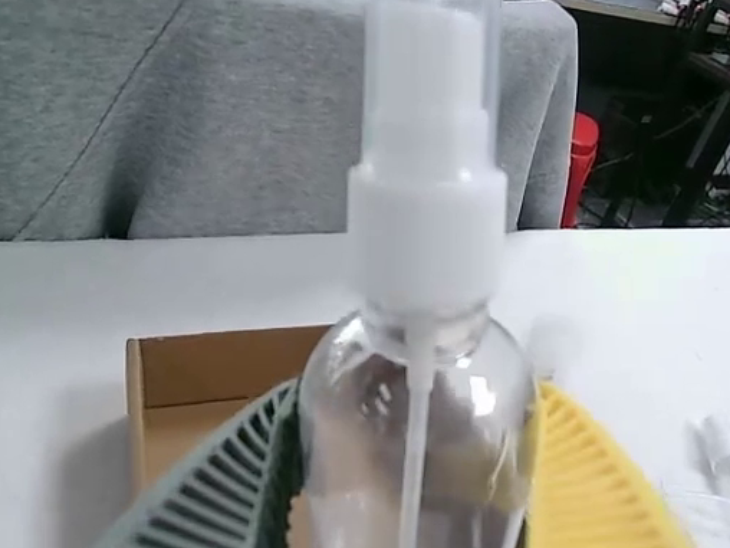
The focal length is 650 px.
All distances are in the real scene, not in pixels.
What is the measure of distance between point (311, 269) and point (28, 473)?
217 mm

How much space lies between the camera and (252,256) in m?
0.466

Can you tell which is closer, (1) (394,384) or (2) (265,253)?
(1) (394,384)

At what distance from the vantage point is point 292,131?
0.452 meters

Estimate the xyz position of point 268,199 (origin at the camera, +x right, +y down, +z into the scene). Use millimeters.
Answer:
(-71, -55, 480)

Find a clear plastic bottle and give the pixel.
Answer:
[416,448]

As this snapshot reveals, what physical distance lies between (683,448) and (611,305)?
0.129m

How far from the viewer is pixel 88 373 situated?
0.361 metres

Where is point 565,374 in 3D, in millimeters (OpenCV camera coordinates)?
(130, 65, 416)

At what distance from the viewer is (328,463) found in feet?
0.342

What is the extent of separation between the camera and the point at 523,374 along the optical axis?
10.4 cm

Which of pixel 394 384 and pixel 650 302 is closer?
pixel 394 384

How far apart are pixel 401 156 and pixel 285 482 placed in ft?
0.171

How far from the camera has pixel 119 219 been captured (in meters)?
0.474

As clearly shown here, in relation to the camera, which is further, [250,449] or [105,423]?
[105,423]

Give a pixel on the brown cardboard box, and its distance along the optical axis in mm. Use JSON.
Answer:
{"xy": [207, 367], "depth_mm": 342}

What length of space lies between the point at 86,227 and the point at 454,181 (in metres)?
0.429

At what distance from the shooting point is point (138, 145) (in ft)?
1.430

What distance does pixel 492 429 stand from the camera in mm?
96
